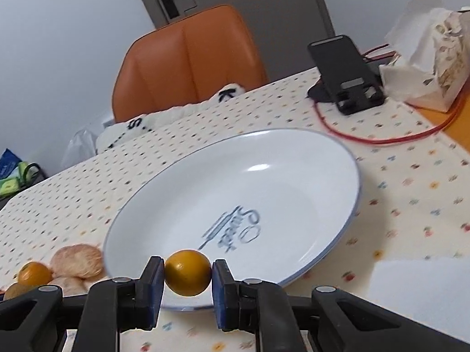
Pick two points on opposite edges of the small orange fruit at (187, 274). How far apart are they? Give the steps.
Real size ≈ 2.0 cm
Edge pixels: (187, 249), (187, 296)
Size in the image = 296 - 249 = 47 px
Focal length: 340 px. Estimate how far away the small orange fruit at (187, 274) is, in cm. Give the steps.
Distance from the camera = focal length * real size / size in the image = 340 * 2.0 / 47 = 14.5 cm
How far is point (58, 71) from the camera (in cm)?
171.1
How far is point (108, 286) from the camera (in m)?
0.09
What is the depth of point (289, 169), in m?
0.29
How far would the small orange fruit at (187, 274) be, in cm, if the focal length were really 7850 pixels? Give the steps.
Distance from the camera = focal length * real size / size in the image = 7850 * 2.0 / 47 = 334.0 cm
